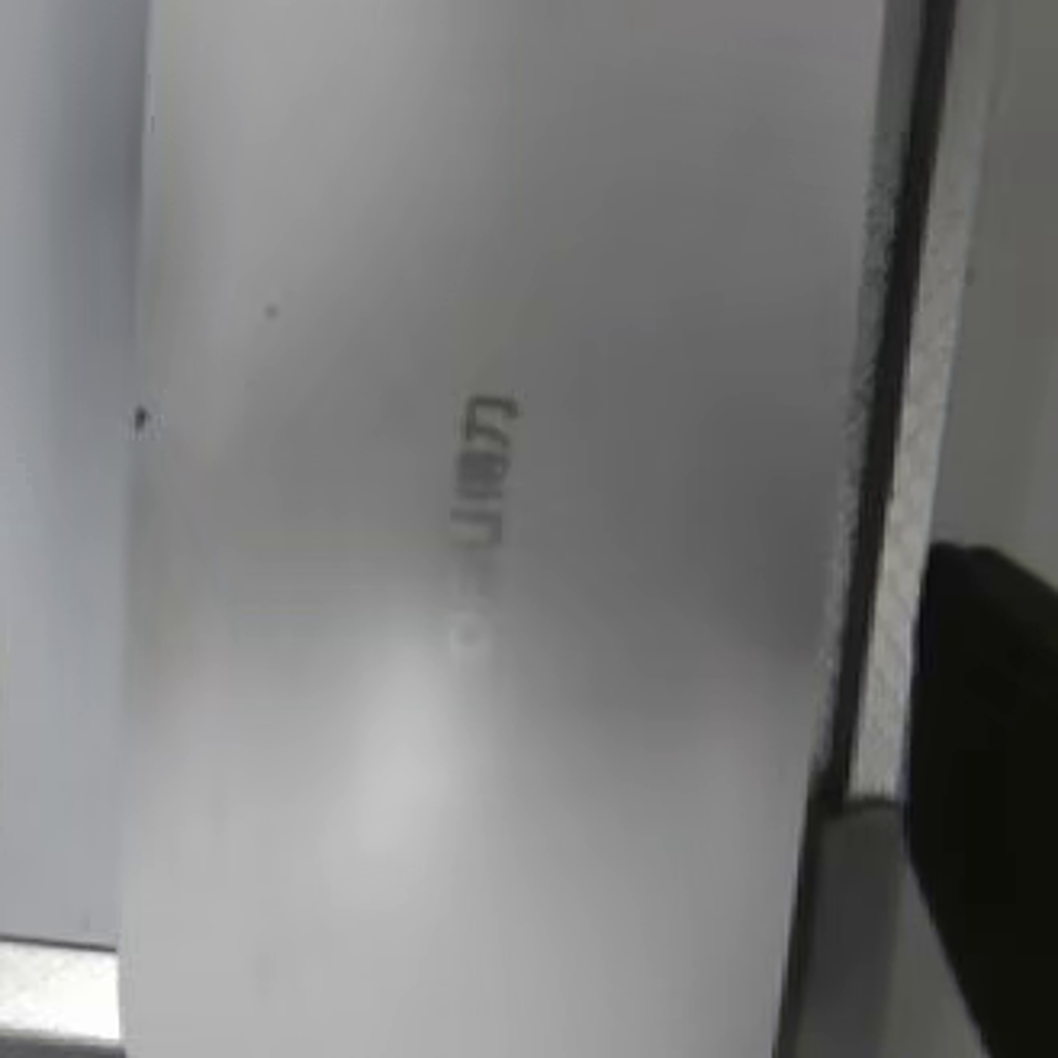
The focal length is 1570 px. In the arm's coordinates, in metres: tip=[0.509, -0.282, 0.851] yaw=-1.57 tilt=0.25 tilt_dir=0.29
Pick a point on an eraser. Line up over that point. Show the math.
Eraser: at (500, 422)
Going straight down, the gripper lands at: (452, 584)
Error right in the image ~ 0.004 m
Error up in the image ~ 0.014 m
Image right, in the arm's axes = (cos(yaw), sin(yaw)) = (cos(-1.57), sin(-1.57)) = (0.001, -1.000)
Image up, in the arm's axes = (-sin(yaw), cos(yaw)) = (1.000, 0.001)
Move = error right * image right + error up * image up = 0.004 * (0.001, -1.000) + 0.014 * (1.000, 0.001) = (0.014, -0.004) m
Target = tip + move = (0.509, -0.282) + (0.014, -0.004) = (0.523, -0.286) m
Length of the move = sqrt(0.014**2 + (-0.004)**2) = 0.015 m
Lined up before moving (within 0.02 m)? 0.015 < 0.02, so yes
